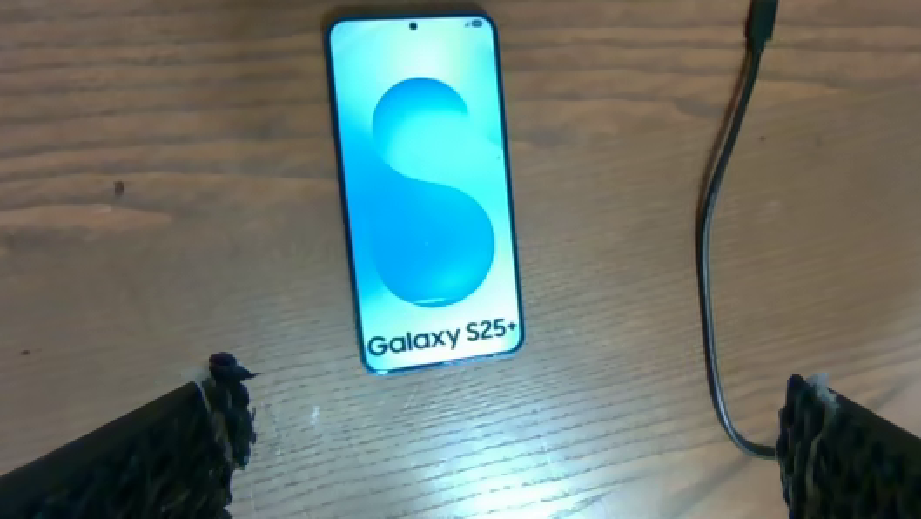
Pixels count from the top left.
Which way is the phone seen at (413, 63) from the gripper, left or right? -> For the phone seen at (413, 63), it's left.
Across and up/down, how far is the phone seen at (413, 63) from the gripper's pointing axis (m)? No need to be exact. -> Shift 0.05 metres to the left and 0.02 metres up.
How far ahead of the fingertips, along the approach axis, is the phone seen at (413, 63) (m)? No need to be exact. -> Approx. 0.18 metres.
